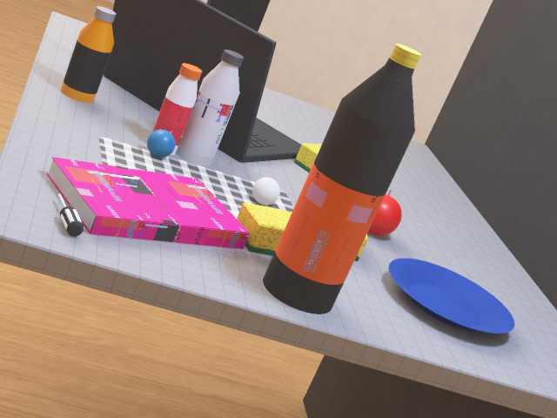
The camera sees the book seen at (145,205) at a depth of 1.2 m.
The bottle seen at (90,57) sits 1.5 m from the camera.
Of point (455,308) and point (140,91), the one with the larger depth is point (140,91).
From where the picture was taken, the ball seen at (265,191) is about 1.4 m away.
Looking through the camera, point (394,273) is about 1.3 m away.
Point (179,218) lies at roughly 1.2 m from the camera.
The distance of the ball seen at (265,191) from point (394,273) is about 0.2 m.
Measured point to point, the book seen at (145,205) and the plate seen at (451,297) are 0.4 m apart.
